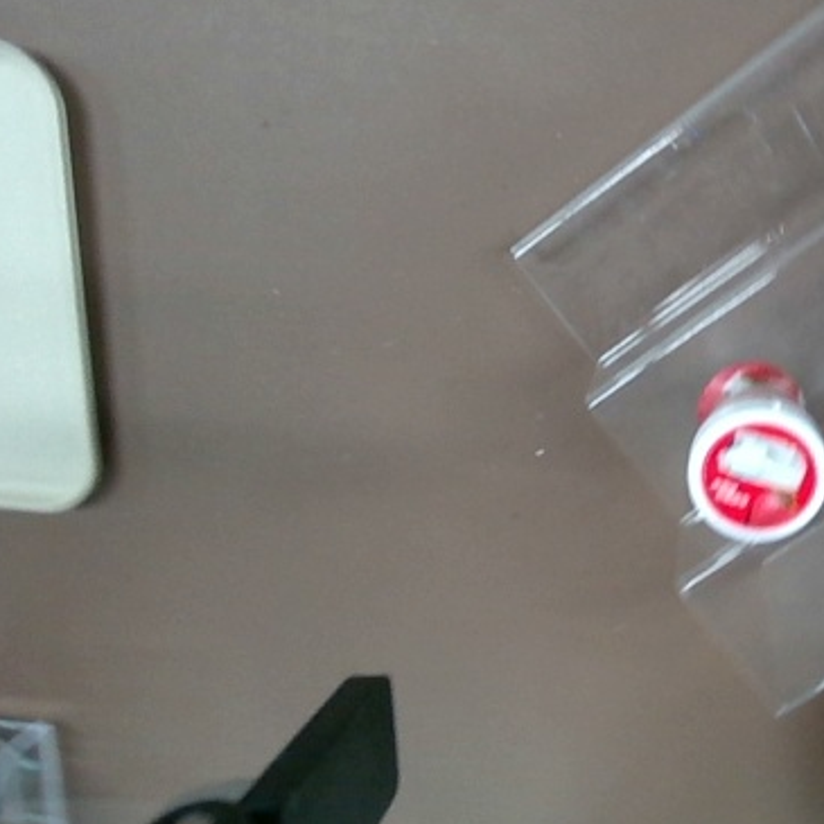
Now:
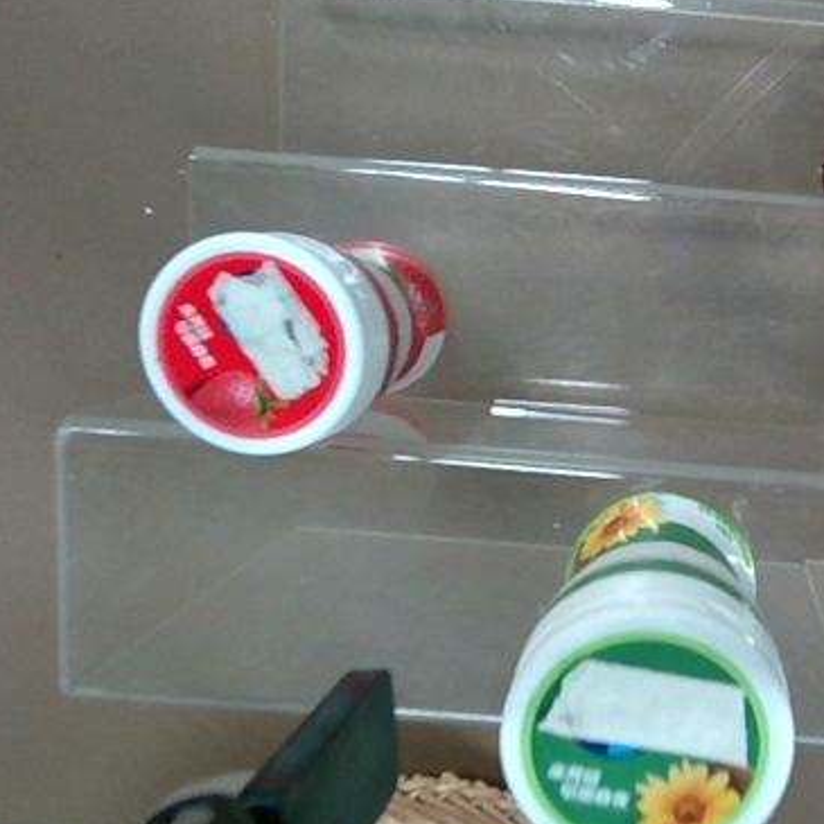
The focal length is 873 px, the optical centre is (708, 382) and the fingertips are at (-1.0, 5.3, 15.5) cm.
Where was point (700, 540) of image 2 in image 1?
out of view
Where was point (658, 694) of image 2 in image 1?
out of view
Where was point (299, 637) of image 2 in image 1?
out of view
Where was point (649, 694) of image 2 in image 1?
out of view
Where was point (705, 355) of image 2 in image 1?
out of view
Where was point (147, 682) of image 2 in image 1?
[812, 681]
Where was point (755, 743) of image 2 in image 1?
out of view
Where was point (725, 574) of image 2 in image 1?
out of view
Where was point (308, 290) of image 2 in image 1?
[764, 428]
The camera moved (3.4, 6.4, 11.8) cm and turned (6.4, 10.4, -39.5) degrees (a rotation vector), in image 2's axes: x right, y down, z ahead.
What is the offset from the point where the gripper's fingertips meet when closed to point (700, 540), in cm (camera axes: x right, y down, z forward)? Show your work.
Match in image 1: out of view, so can't triangulate
Depth ≈ 21.3 cm
Right of the camera = (x - centre x) · depth / focal length = (700 - 708) · 21.3 / 873 = -0.2 cm
Down from the camera = (y - centre y) · depth / focal length = (540 - 382) · 21.3 / 873 = 3.9 cm
Offset = (right, down, depth) - fingertips = (-0.2, 3.9, 21.3) - (-1.0, 5.3, 15.5) = (0.8, -1.4, 5.8) cm
If I closed now, would that point be between the fingertips? no
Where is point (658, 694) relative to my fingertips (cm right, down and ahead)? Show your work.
Match in image 1: out of view, so can't triangulate
Depth ≈ 15.7 cm
Right of the camera = (x - centre x) · depth / focal length = (658 - 708) · 15.7 / 873 = -0.9 cm
Down from the camera = (y - centre y) · depth / focal length = (694 - 382) · 15.7 / 873 = 5.6 cm
Offset = (right, down, depth) - fingertips = (-0.9, 5.6, 15.7) - (-1.0, 5.3, 15.5) = (0.1, 0.3, 0.2) cm
If I closed now, would that point be between the fingertips? yes
